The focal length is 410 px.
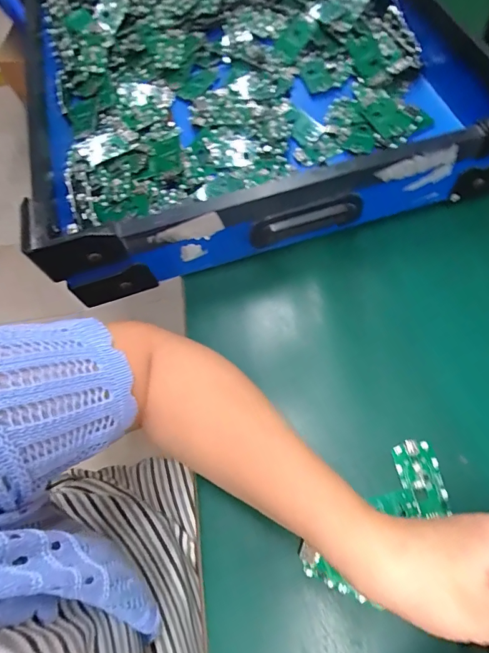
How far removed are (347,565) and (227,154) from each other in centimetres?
40.4

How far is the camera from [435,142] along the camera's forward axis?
1.064 feet

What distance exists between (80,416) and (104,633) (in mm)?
119

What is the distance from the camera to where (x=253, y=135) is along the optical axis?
17.89 inches

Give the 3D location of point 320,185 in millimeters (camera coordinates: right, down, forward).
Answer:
(64, -118, 333)

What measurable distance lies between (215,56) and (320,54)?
138 millimetres

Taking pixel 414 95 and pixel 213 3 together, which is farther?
pixel 213 3

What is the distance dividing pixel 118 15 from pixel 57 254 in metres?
0.439

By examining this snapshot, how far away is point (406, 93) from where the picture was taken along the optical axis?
1.516 ft

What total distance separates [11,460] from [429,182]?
14.83 inches

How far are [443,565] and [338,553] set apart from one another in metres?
0.050

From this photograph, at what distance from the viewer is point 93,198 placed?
418 millimetres

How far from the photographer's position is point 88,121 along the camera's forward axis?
493 mm

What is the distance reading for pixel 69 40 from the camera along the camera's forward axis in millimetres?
532

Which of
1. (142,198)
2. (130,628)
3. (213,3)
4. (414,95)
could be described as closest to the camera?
(130,628)

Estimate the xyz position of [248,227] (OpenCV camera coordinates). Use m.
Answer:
(0.005, -0.087, 0.355)

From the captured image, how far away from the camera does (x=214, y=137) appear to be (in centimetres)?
45.9

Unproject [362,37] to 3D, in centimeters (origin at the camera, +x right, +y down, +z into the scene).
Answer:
(14.7, -36.0, 48.6)

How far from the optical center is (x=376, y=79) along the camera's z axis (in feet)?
1.524

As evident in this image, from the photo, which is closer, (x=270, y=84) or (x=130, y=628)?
(x=130, y=628)

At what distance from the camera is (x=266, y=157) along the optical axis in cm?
43.7

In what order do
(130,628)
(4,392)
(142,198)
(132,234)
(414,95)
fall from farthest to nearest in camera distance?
(414,95)
(142,198)
(132,234)
(130,628)
(4,392)

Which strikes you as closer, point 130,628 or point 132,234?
point 130,628
